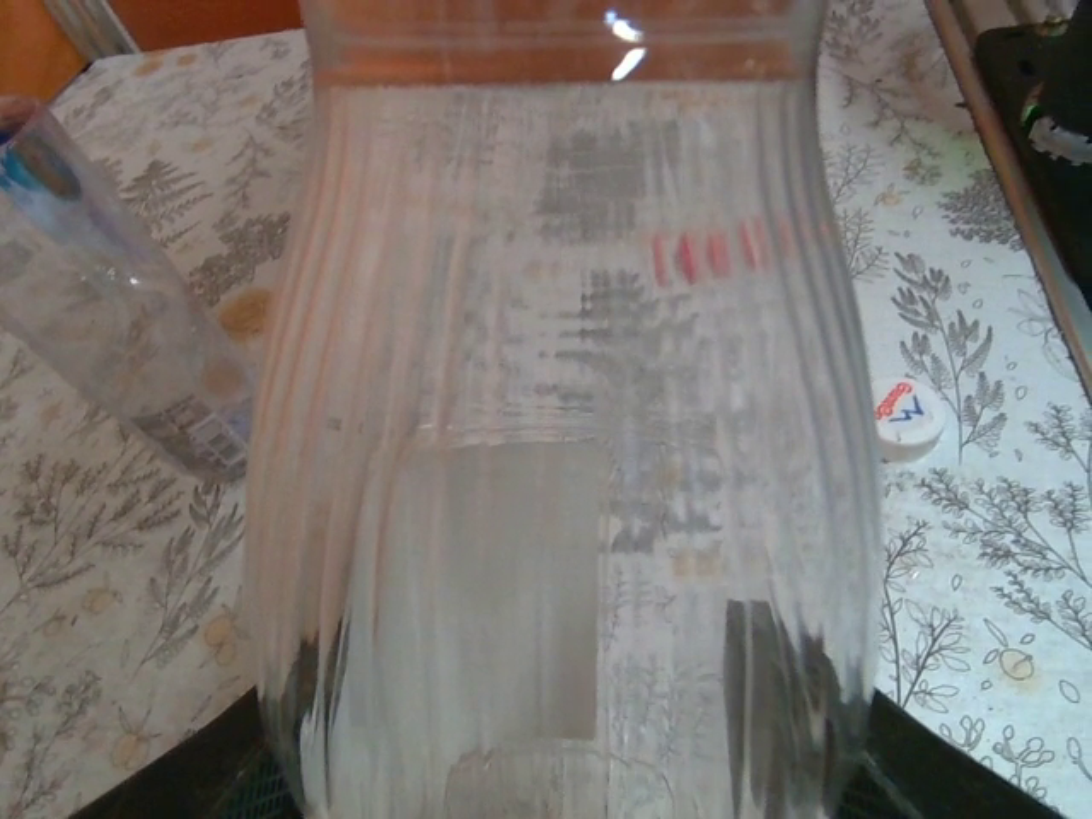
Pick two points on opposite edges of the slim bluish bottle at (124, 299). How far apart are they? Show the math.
True size ≈ 5.4 cm
Opposite edges: (46, 362), (170, 263)
Size in pixels = √((170 - 46)² + (362 - 263)²) = 159 px
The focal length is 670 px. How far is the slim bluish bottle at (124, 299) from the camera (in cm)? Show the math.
Distance from the camera = focal length · true size / size in pixels = 670 · 5.4 / 159 = 22.8 cm
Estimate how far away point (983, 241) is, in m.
0.300
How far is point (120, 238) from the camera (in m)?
0.219
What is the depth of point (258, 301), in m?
0.370
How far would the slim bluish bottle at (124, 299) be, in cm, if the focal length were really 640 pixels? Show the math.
Distance from the camera = focal length · true size / size in pixels = 640 · 5.4 / 159 = 21.7 cm
